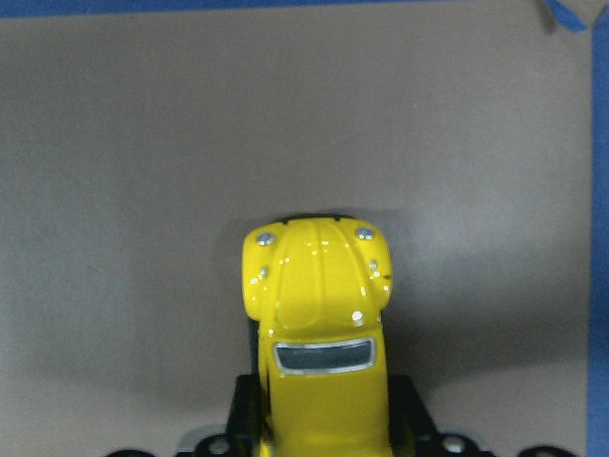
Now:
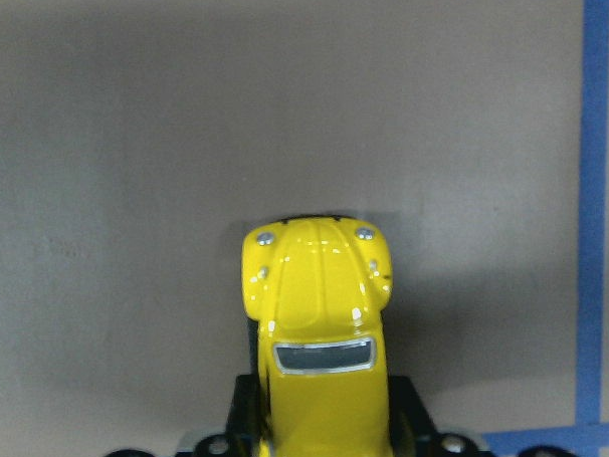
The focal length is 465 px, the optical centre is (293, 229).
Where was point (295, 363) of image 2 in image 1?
moved
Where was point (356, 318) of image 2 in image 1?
moved
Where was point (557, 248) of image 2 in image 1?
[568, 433]
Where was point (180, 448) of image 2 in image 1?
on the gripper
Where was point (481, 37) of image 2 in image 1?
[498, 246]
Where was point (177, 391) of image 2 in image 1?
out of view
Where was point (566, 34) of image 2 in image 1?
[577, 240]
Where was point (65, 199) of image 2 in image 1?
[106, 404]
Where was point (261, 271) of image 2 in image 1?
moved
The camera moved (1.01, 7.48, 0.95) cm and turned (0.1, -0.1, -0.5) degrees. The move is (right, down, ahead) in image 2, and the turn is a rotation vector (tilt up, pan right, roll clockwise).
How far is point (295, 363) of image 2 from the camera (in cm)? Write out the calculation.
In image 1: it moved, so can't triangulate
Depth by eye ≈ 13.3 cm
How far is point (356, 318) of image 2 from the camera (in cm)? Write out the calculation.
In image 1: it moved, so can't triangulate
Depth by eye ≈ 13.8 cm
